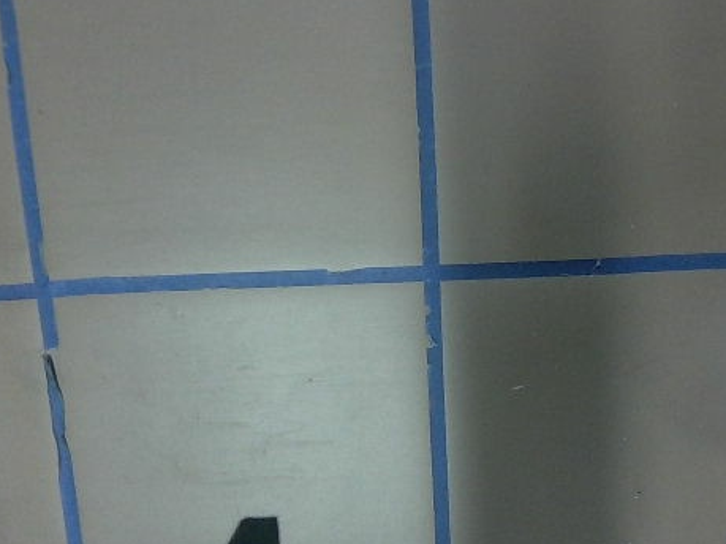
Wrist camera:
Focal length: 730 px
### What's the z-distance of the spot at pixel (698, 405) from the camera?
44.4 cm

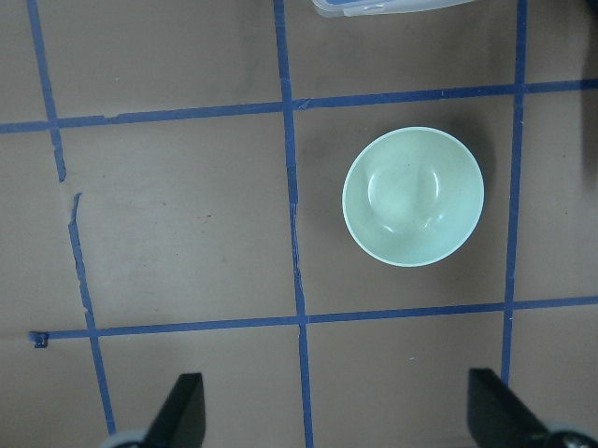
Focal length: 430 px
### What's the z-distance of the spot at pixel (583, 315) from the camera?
50.1 cm

